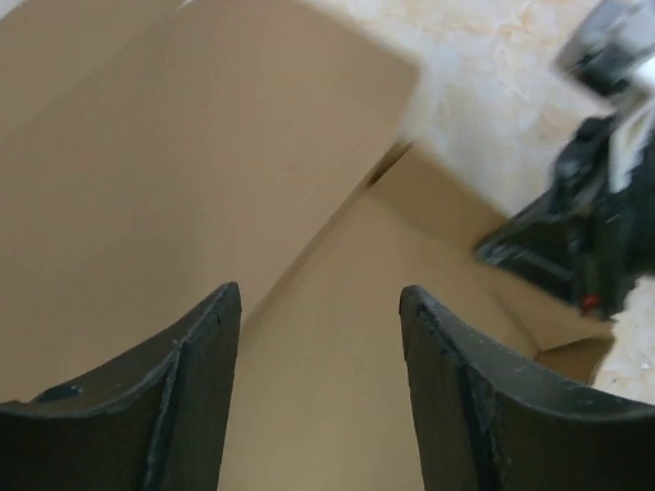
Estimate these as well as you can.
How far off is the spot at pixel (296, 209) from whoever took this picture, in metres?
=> 0.279 metres
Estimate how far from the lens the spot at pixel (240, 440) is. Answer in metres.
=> 0.304 metres
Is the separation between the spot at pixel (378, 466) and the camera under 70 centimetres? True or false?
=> true
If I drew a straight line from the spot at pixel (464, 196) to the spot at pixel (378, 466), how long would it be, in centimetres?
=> 18.4 centimetres
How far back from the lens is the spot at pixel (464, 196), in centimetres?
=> 32.7 centimetres
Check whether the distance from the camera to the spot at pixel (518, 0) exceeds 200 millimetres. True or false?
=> true
